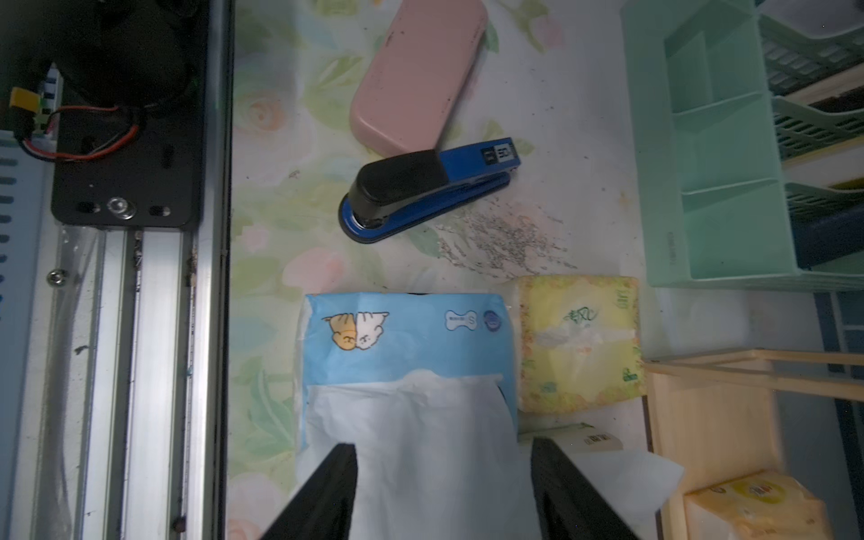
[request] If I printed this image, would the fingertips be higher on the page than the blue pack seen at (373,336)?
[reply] No.
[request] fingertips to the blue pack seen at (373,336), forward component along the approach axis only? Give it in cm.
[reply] 8.9 centimeters.
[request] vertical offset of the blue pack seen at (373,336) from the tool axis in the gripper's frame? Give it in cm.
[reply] Down 2.4 centimeters.
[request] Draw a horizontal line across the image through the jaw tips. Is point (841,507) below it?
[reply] Yes.
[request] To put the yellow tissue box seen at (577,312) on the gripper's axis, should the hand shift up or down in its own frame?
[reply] Down.
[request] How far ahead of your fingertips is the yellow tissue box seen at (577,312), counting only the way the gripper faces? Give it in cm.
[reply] 14.5 centimeters.
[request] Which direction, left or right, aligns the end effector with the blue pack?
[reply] Left.
